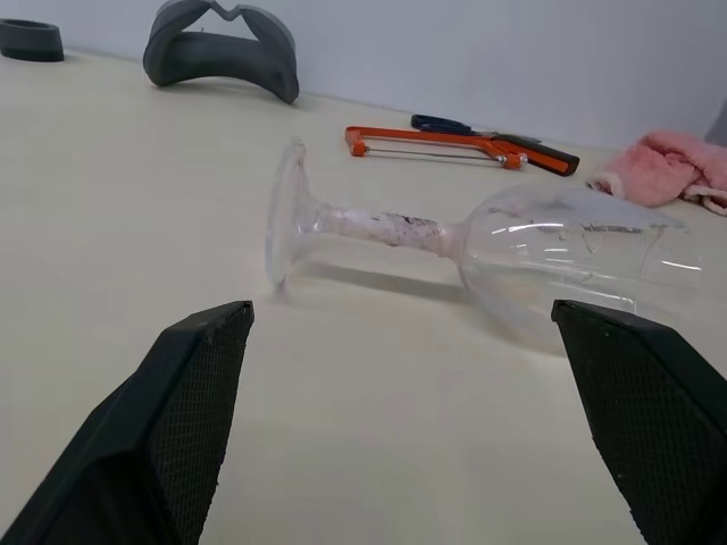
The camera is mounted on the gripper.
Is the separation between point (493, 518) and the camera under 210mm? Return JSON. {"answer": true}
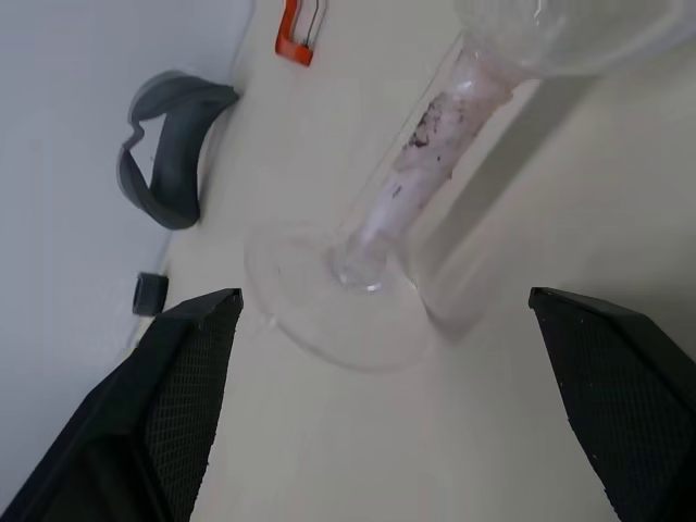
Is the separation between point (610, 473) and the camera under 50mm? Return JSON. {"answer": false}
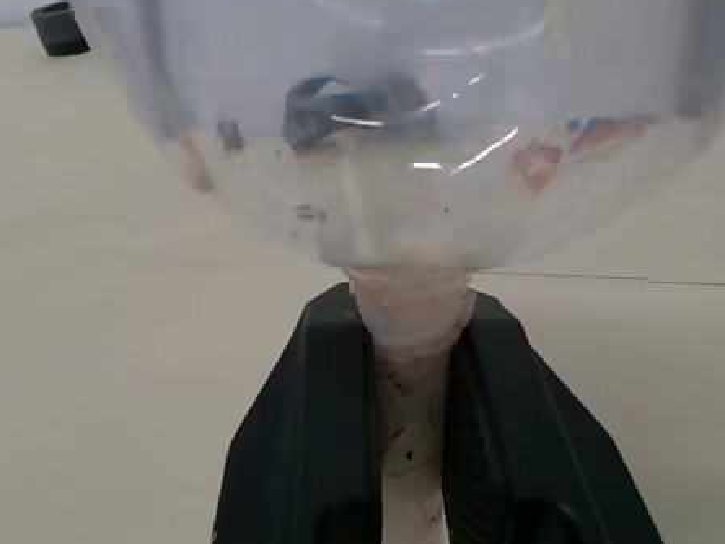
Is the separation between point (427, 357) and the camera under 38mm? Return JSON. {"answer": false}
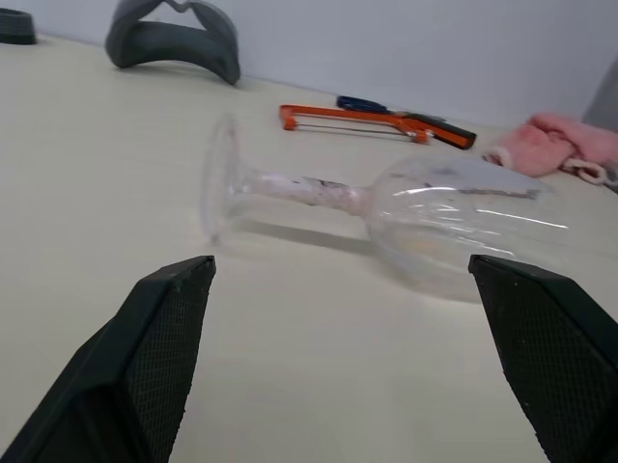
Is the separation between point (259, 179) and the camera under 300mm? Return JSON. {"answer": true}
